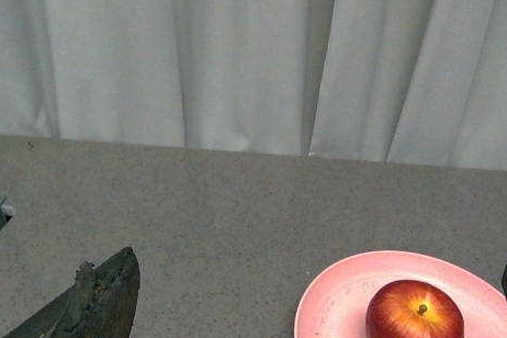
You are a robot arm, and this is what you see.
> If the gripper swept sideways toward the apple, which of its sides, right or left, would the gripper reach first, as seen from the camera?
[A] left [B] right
A
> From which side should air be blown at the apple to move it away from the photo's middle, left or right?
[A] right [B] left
B
